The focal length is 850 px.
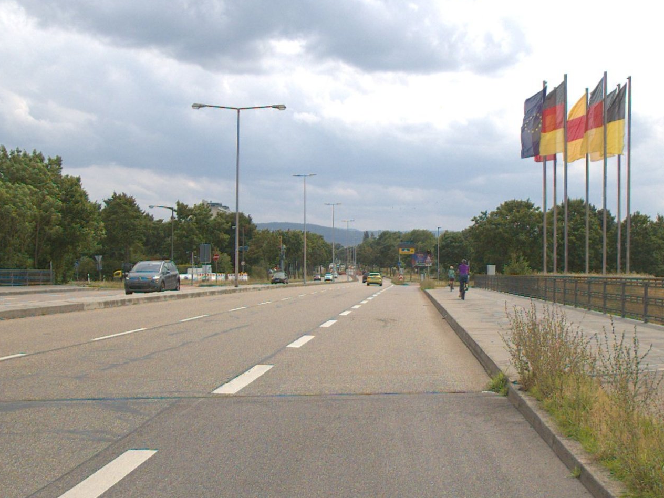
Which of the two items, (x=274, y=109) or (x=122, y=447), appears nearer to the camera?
(x=122, y=447)

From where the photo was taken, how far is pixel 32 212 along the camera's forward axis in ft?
186

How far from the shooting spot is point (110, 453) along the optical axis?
6.76 meters

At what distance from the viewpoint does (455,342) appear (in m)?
17.9

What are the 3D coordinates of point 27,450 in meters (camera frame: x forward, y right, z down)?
(6.70, -2.41, 1.52)

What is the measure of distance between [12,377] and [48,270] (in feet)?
182

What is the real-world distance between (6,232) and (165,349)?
51.8m

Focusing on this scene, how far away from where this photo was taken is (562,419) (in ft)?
25.6

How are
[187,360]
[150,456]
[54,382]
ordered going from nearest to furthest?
1. [150,456]
2. [54,382]
3. [187,360]

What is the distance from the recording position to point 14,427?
25.1 feet

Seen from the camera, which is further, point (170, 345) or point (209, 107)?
point (209, 107)

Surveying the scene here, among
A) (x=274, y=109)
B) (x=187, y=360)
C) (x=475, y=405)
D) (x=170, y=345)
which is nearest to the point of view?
(x=475, y=405)

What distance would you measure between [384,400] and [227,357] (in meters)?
4.49

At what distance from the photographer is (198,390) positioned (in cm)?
998

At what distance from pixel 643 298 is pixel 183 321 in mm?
11520

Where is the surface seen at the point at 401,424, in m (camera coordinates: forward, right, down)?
(8.23, 0.67, 1.62)

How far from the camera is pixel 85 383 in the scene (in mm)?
10247

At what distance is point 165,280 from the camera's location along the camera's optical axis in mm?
41676

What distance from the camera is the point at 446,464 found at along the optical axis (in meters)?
6.65

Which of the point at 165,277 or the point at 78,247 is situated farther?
the point at 78,247

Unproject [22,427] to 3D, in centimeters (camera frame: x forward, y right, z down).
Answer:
(769, -281, 155)

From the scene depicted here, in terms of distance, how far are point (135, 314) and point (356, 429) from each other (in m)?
17.1

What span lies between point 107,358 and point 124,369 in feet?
4.66
